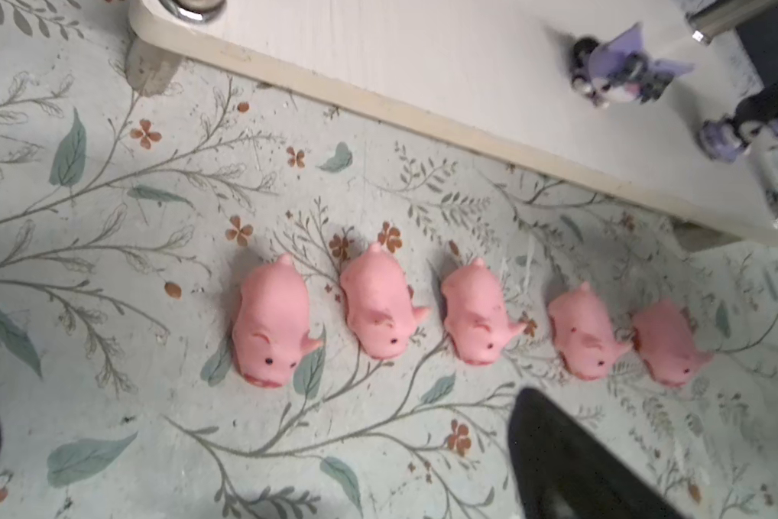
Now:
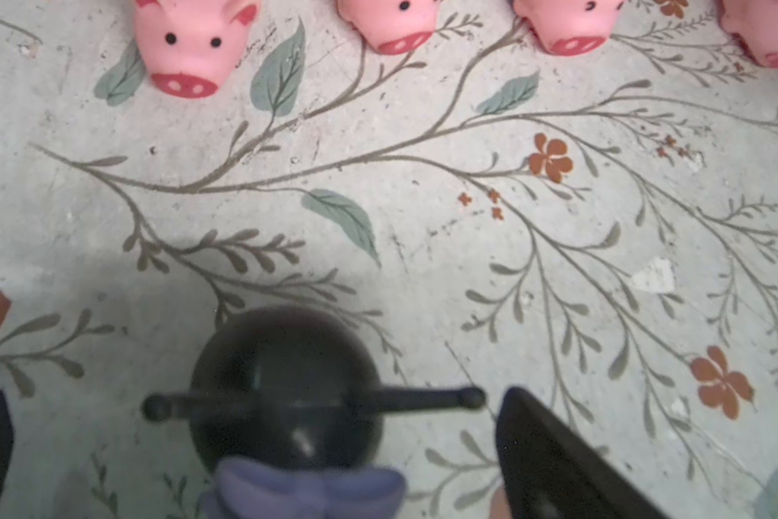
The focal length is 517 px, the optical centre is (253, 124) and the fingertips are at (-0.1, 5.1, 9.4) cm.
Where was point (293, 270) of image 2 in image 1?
out of view
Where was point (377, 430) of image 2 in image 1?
out of view
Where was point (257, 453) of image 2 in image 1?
out of view
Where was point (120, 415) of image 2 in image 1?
out of view
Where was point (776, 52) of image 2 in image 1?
[581, 373]
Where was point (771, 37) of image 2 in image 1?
[579, 364]
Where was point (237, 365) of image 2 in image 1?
out of view
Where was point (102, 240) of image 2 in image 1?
[201, 492]
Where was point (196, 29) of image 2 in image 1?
[285, 357]
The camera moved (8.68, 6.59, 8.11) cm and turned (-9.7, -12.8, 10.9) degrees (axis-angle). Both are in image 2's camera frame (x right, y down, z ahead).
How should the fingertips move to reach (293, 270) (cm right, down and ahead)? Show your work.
In image 1: out of view, so can't triangulate
Depth ≈ 13.8 cm
Right of the camera ≈ 1.1 cm
Down from the camera ≈ 3.6 cm
Offset = (right, down, depth) - fingertips = (1.1, 3.6, 13.8) - (-0.1, 5.1, 9.4) = (1.2, -1.5, 4.4) cm
Between the fingers? no
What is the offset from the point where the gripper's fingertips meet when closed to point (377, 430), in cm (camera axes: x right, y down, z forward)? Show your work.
In image 1: out of view, so can't triangulate
Depth ≈ 8.9 cm
Right of the camera ≈ 2.1 cm
Down from the camera ≈ 4.9 cm
Offset = (right, down, depth) - fingertips = (2.1, 4.9, 8.9) - (-0.1, 5.1, 9.4) = (2.2, -0.2, -0.5) cm
Between the fingers? maybe
